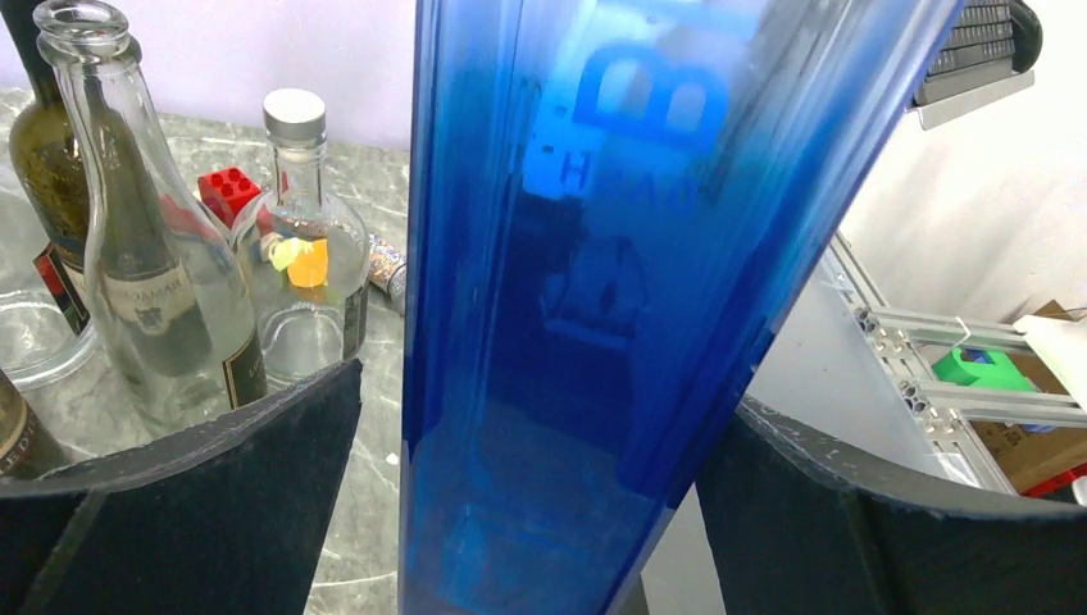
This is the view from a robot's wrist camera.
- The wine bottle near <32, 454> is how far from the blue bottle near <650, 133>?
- ~41.0 cm
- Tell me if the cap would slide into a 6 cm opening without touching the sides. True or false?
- true
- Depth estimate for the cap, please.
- ~31.1 cm
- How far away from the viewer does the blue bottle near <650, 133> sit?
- ~7.6 cm
